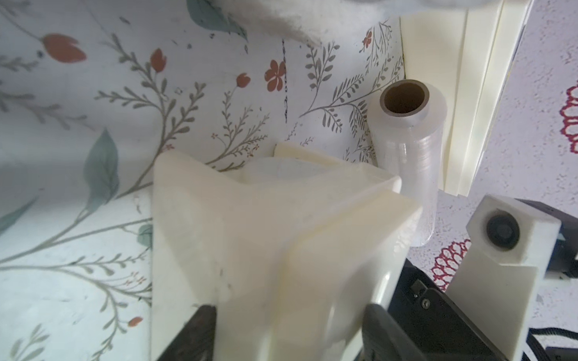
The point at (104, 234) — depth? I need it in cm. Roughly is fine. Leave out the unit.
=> 11
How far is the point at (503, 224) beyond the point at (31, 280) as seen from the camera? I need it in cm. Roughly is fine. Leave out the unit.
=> 5
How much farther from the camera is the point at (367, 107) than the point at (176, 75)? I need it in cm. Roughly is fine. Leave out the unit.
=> 13
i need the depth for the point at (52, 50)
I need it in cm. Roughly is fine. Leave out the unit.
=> 8
